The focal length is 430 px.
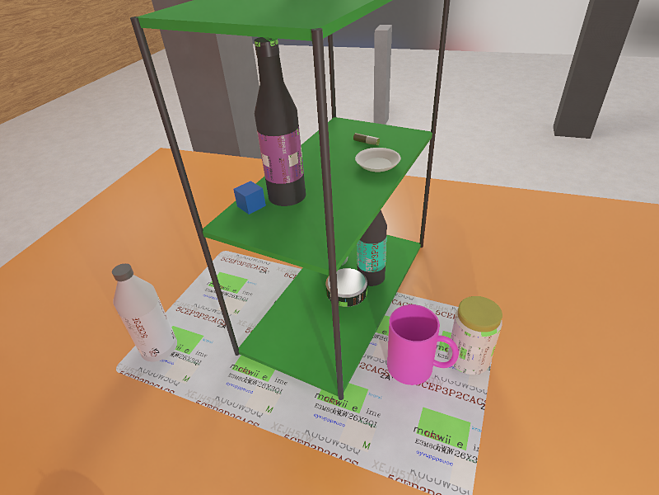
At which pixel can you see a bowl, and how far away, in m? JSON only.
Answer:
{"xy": [377, 159], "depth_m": 0.753}

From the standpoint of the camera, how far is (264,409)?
0.715 m

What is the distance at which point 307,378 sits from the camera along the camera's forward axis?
746mm

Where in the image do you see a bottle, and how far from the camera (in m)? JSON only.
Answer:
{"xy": [142, 315], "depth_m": 0.729}

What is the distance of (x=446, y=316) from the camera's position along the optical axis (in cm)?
84.9

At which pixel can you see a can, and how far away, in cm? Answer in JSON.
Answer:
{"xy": [349, 287], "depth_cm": 86.3}

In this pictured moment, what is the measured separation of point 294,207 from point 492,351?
0.403m

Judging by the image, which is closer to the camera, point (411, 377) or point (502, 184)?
point (411, 377)

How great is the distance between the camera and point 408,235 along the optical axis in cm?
105.5

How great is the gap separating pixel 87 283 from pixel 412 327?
0.736 metres

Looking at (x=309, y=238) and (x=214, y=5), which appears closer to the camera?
(x=214, y=5)

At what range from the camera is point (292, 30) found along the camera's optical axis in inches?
14.79

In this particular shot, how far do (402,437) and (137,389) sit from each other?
1.521 feet

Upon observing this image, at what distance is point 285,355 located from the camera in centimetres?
78.6

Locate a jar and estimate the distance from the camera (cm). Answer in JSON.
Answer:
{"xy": [475, 333], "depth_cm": 67.6}

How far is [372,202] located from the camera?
657mm

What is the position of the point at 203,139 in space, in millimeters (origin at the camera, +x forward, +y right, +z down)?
(1880, -550, -471)

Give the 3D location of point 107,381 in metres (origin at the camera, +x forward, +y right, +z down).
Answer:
(0.774, -0.400, 0.241)

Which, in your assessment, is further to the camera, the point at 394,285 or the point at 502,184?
the point at 502,184

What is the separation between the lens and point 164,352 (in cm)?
79.9

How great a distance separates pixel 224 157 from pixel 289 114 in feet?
2.988
